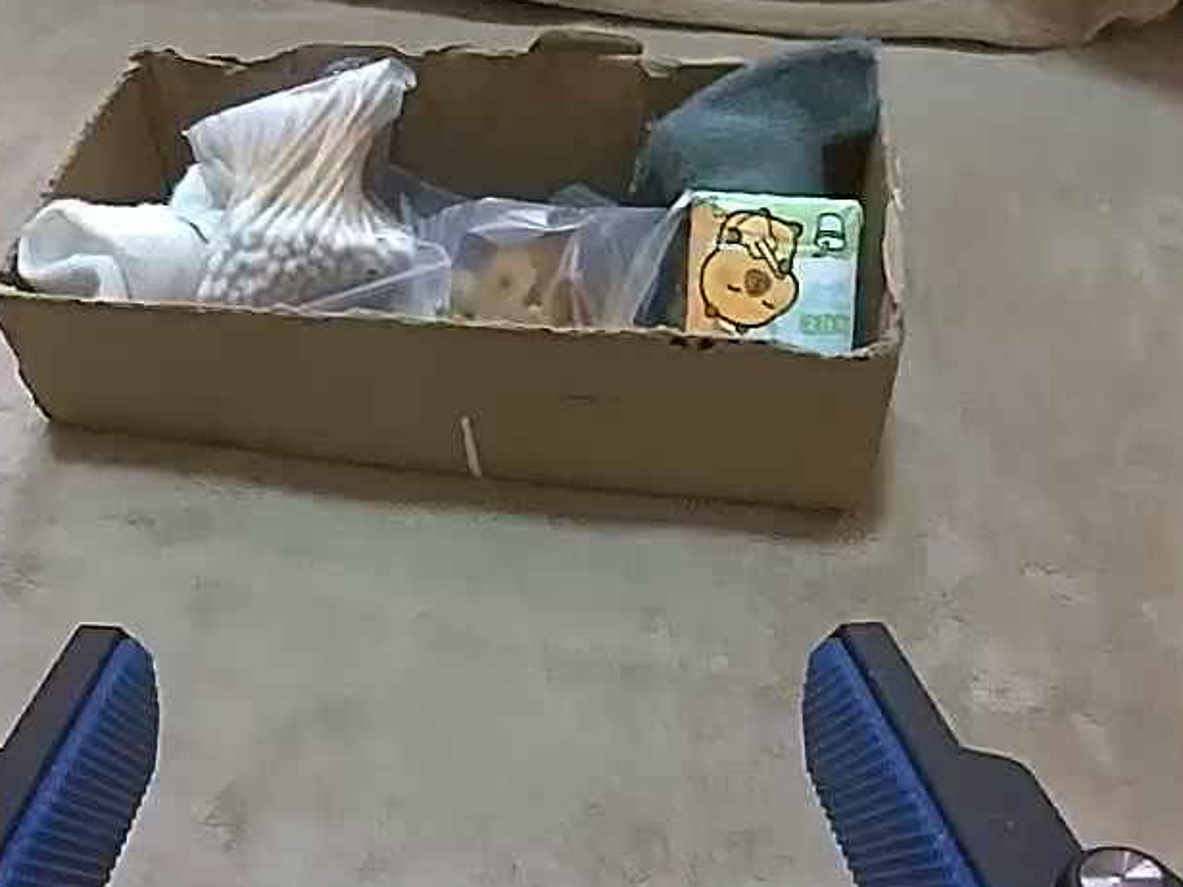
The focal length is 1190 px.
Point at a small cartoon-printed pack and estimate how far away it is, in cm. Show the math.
Location: (769, 271)
Opposite edges: (682, 265), (856, 276)
Apparent size = √((856 - 682)² + (276 - 265)²) = 174 px
Real size ≈ 4.7 cm
Distance from the camera = focal length · real size / apparent size = 1190 · 4.7 / 174 = 32.1 cm
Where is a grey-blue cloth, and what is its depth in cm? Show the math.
Location: (780, 123)
Opposite edges: (651, 129), (876, 114)
Apparent size = √((876 - 651)² + (129 - 114)²) = 225 px
Real size ≈ 7.0 cm
Distance from the camera = focal length · real size / apparent size = 1190 · 7.0 / 225 = 37.0 cm
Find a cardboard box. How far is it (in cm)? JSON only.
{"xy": [619, 409], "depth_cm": 30.7}
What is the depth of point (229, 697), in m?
0.306
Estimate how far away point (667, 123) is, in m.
0.363
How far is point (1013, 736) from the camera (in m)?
0.270
